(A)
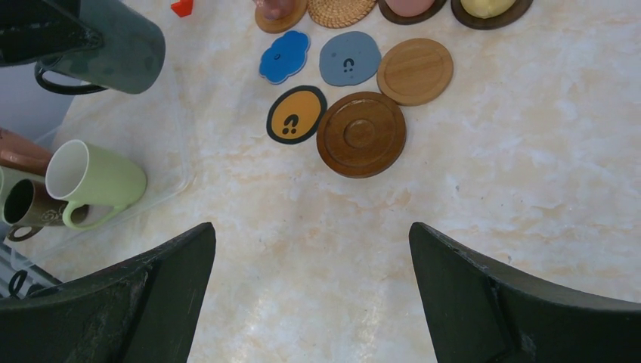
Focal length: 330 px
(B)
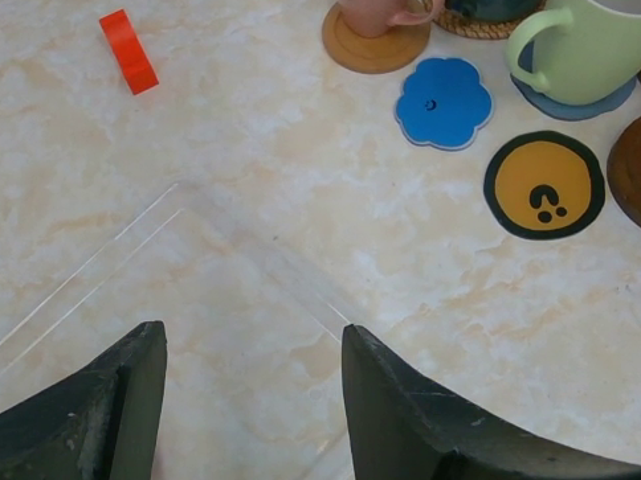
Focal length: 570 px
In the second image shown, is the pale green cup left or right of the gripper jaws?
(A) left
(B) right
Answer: B
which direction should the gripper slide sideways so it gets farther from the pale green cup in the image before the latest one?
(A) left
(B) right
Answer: B
